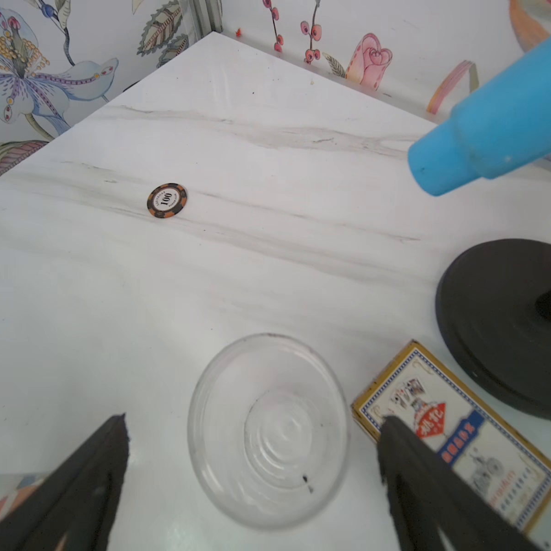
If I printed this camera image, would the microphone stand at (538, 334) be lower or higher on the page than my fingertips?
The microphone stand at (538, 334) is higher in the camera image.
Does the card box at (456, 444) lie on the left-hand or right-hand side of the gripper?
I'd say right.
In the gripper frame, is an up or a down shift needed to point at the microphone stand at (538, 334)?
Shift down.
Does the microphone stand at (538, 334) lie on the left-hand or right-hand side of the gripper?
I'd say right.
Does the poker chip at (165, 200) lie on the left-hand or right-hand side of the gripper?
I'd say left.
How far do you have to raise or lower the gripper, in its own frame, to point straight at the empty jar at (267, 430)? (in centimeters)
Move the gripper 9.0 cm down.
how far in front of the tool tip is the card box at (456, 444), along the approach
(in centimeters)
Close to 4.7 cm.
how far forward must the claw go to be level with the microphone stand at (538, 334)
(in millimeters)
Approximately 88 mm.
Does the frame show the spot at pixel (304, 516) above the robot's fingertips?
No.
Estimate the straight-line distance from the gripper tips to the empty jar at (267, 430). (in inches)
It measures 4.5 in.
